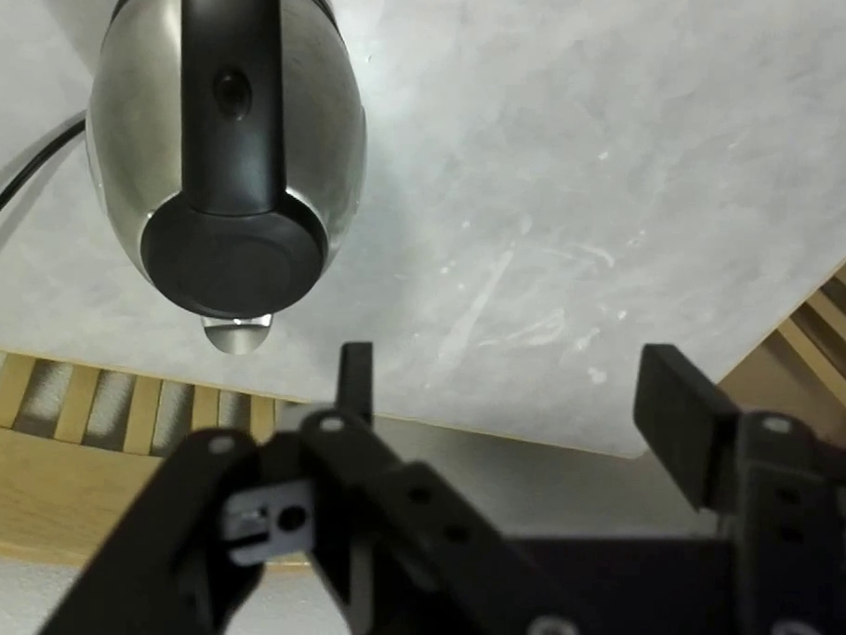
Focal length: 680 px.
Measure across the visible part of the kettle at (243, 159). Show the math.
Actual size: about 13.4 cm
Opposite edges: (89, 159), (364, 159)
Size in pixels = 364 - 89 = 275 px
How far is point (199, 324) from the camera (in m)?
0.631
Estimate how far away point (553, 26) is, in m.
0.497
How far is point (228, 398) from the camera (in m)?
0.740
